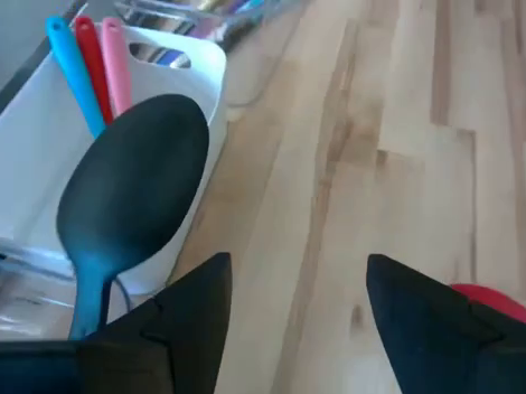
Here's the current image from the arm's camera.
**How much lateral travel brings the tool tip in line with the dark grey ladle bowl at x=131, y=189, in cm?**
left: 7.4

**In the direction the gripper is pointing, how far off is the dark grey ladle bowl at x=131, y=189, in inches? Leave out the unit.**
2.6

